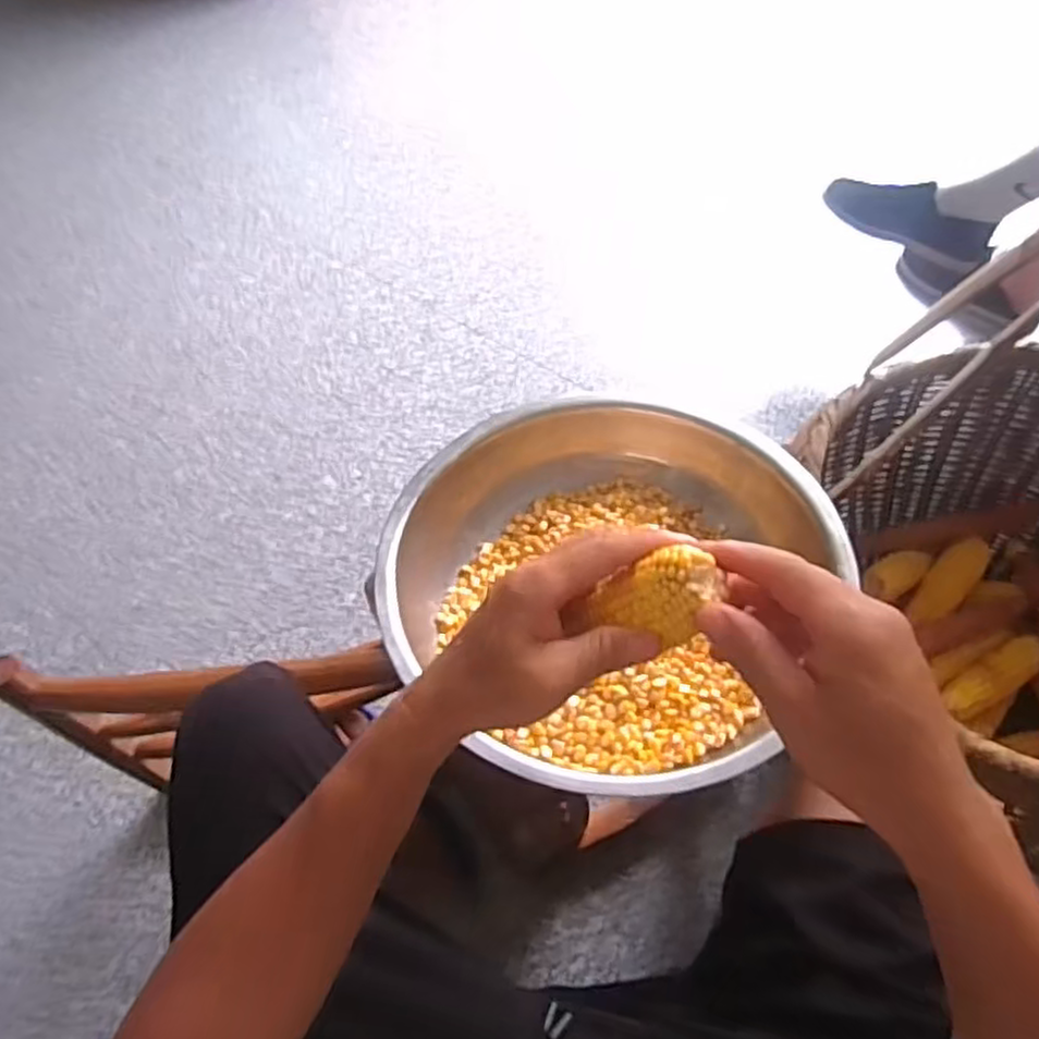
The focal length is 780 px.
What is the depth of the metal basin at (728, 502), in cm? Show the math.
Edges: (367, 582), (859, 582)
Real span ~ 41.8 cm
Span in pixels = 859 - 367 = 492 px
Depth = focal length * real span / span in pixels = 780 * 41.8 / 492 = 66.3 cm
